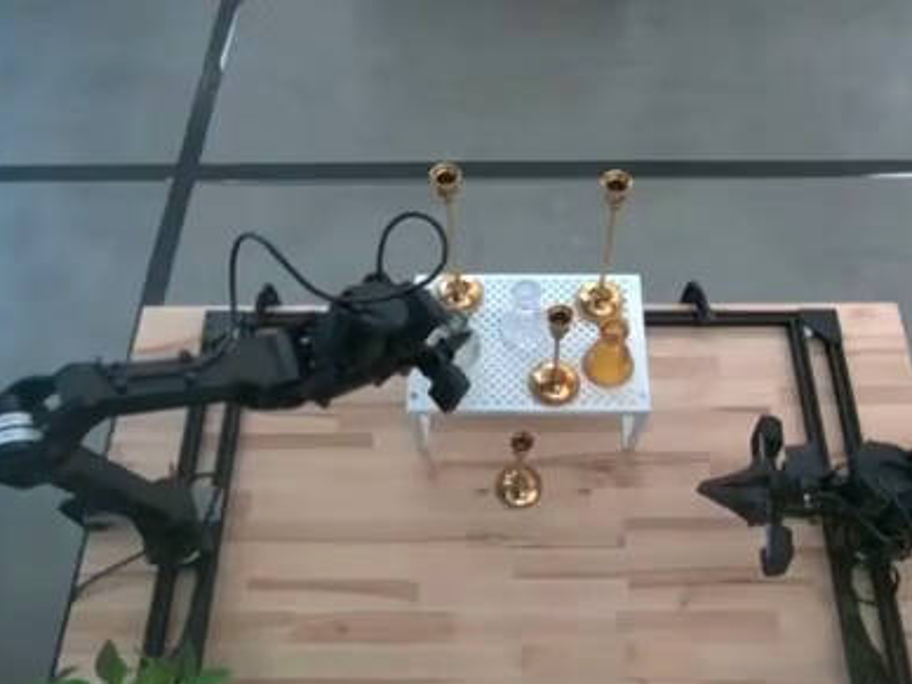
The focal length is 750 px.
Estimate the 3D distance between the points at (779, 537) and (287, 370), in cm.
55.7
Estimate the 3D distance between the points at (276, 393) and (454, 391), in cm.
19.6
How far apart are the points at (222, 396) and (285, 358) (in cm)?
7.2
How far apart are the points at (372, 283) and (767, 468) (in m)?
0.515
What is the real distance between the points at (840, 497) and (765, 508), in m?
0.086
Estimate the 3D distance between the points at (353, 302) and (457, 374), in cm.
15.4
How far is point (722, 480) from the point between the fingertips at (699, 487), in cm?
2.9
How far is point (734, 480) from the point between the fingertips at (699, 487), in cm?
4.2
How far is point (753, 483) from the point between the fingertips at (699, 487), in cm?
6.3
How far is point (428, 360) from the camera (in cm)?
87.7
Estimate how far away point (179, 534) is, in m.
0.924
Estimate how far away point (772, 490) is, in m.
0.883
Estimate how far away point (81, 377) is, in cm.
68.1
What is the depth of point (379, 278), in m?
0.878
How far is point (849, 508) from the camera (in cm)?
85.8
